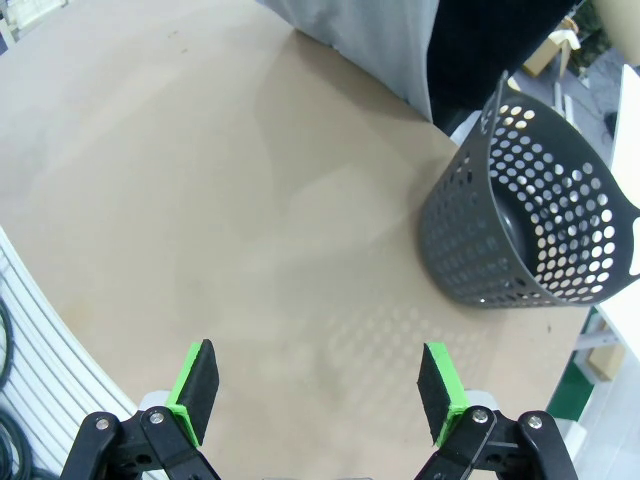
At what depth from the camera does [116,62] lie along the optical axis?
48.5cm

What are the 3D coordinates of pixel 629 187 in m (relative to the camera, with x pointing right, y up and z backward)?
(0.821, 0.166, -0.699)

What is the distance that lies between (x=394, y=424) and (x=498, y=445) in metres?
0.38

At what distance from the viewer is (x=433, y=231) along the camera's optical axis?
0.44 metres

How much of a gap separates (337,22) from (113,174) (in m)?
0.40

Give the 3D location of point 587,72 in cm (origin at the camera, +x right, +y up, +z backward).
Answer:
(221.9, 147.7, -215.6)

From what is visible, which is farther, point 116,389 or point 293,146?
point 293,146

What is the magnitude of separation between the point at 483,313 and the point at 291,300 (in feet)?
0.91

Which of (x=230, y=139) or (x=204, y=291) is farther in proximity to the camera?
(x=230, y=139)

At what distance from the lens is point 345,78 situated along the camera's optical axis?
0.55 m

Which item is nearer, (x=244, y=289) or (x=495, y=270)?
(x=495, y=270)

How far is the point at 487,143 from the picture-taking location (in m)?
0.30

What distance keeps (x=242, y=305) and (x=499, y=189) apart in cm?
41.6

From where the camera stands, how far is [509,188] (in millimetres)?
502

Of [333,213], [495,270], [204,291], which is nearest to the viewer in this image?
[495,270]

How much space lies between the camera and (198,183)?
0.46m

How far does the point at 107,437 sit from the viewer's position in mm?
74

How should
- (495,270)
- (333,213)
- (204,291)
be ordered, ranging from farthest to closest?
1. (333,213)
2. (204,291)
3. (495,270)

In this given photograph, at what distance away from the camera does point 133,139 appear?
45.4 cm

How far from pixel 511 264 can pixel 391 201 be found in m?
0.23

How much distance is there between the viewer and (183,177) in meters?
0.45

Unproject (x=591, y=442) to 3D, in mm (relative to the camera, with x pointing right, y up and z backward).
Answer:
(1099, -782, -1017)

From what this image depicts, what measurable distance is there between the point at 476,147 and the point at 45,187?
555 millimetres
